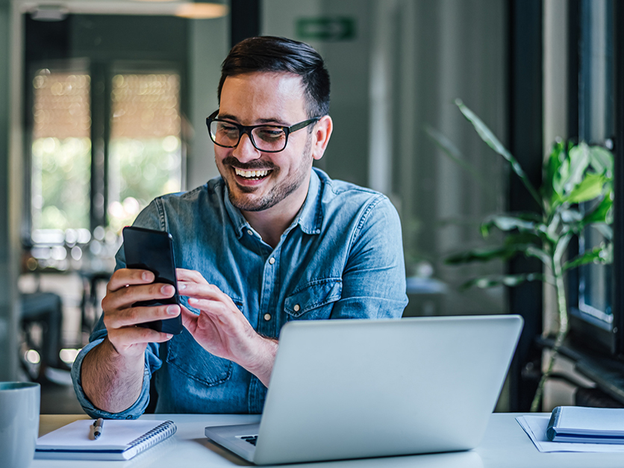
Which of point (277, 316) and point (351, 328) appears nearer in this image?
point (351, 328)

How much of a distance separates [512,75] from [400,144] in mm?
573

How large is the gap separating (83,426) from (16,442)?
0.67 feet

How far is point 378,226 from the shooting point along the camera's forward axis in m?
1.63

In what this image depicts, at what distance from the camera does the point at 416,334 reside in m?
0.91

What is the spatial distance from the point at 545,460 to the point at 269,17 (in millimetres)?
2444

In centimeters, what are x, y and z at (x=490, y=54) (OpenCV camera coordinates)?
(79, -79, 307)

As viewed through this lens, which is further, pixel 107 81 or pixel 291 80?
pixel 107 81

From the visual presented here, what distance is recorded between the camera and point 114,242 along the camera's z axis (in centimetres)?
363

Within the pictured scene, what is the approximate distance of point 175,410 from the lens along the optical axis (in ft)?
5.18

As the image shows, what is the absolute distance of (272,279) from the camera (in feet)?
5.28

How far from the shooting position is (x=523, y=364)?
298 cm

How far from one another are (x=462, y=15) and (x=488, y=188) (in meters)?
0.77

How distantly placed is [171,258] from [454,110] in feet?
7.41

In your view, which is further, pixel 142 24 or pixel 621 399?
pixel 142 24

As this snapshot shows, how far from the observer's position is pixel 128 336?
3.91 feet

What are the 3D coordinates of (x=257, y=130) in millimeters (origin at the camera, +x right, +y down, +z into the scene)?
(-119, -225, 1553)

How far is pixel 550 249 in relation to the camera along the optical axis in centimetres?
258

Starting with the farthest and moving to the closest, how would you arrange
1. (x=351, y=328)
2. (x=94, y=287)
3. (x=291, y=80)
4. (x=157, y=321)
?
1. (x=94, y=287)
2. (x=291, y=80)
3. (x=157, y=321)
4. (x=351, y=328)

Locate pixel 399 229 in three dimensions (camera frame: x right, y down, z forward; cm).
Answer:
(21, -1, 170)

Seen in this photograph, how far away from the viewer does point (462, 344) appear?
0.93 m

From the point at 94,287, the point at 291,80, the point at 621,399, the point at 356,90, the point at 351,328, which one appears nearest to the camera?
the point at 351,328

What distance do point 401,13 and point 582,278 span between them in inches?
54.0
